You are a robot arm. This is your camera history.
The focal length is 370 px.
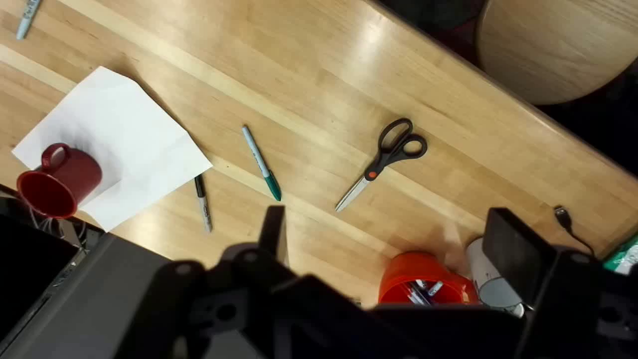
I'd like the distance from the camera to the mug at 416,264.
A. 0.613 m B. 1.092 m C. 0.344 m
A
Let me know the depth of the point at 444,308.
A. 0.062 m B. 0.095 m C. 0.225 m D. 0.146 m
B
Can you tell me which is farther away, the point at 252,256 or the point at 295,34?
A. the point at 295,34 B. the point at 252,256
A
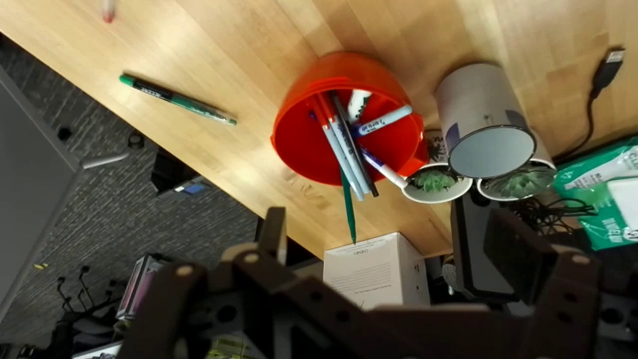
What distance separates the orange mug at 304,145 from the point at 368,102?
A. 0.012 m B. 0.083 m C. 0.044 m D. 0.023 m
B
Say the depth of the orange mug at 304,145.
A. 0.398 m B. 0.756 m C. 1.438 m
A
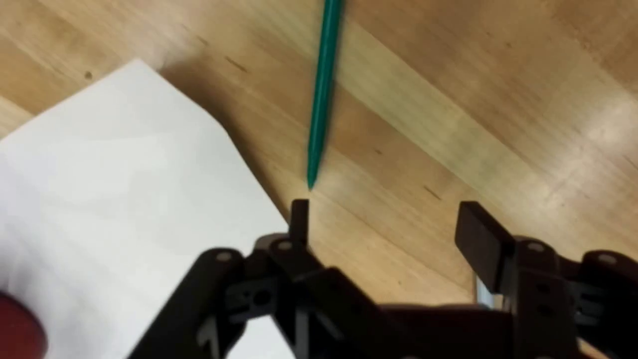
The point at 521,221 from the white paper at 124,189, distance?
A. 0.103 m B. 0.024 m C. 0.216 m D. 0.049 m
C
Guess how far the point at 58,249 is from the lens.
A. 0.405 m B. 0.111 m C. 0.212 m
C
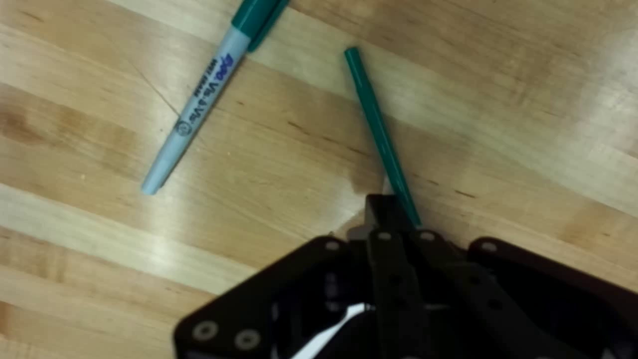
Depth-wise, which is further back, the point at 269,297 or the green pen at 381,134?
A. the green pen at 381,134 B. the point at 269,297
A
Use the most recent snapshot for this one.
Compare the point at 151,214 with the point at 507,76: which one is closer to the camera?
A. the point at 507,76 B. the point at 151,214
A
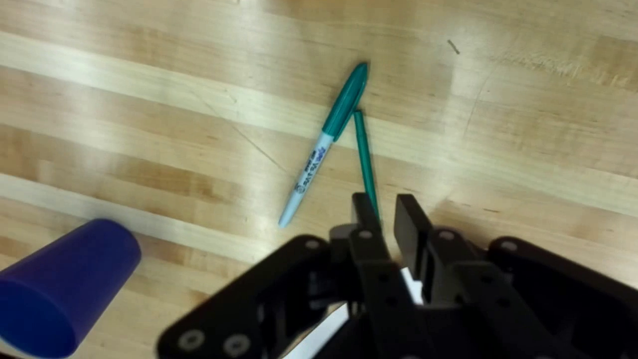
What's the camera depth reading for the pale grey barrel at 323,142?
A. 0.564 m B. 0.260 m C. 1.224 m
B
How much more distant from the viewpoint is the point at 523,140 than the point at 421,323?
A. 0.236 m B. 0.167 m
B
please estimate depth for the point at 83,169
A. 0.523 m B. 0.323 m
B
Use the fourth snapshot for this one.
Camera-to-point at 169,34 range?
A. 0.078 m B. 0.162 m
B
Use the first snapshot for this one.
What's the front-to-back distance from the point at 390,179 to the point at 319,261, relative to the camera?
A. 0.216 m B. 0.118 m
B
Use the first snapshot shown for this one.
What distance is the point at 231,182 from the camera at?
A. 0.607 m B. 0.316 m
A
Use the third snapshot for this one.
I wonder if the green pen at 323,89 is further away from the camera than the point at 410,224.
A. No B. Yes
A
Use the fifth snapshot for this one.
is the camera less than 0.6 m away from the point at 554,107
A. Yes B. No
A
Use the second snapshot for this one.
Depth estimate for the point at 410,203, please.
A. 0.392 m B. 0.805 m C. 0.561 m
C
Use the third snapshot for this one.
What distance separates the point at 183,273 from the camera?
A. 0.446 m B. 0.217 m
B
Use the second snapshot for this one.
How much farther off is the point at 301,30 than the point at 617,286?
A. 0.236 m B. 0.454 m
A
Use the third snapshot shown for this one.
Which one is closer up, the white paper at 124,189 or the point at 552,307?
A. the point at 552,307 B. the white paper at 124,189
A
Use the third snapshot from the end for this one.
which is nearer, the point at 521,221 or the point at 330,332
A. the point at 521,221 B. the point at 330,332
B
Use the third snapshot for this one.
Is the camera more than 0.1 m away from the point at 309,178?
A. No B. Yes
B
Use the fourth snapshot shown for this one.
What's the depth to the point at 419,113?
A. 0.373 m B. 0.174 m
B
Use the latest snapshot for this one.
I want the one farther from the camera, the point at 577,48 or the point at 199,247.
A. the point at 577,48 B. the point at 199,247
B
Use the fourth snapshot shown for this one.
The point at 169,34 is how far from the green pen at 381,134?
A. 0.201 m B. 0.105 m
B
